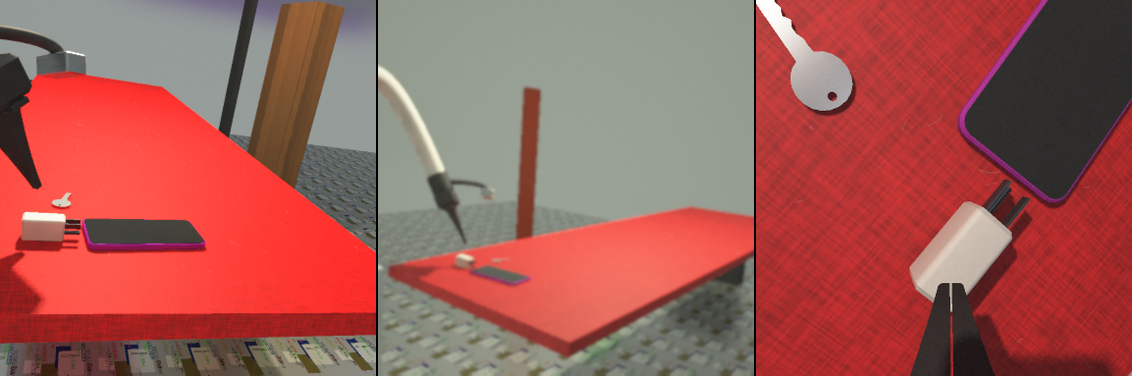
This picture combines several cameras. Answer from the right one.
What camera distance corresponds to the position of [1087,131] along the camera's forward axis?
0.183m

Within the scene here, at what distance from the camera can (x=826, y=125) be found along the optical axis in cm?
16.4

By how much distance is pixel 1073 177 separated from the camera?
0.601 feet

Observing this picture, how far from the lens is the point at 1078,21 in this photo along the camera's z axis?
176 millimetres

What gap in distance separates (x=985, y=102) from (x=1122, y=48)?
0.268 feet

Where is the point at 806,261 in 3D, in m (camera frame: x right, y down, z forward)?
(-0.063, 0.034, 0.167)

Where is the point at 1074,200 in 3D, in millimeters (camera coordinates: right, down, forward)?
(72, 7, 194)

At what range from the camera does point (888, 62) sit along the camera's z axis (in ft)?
0.548

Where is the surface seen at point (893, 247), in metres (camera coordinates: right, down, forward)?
(-0.024, 0.029, 0.175)

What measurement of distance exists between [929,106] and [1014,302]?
11.2 centimetres

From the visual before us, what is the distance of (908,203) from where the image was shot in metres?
0.175

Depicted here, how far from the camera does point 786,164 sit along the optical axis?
0.531 feet

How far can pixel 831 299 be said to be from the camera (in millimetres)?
171

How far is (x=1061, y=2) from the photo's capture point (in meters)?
0.173
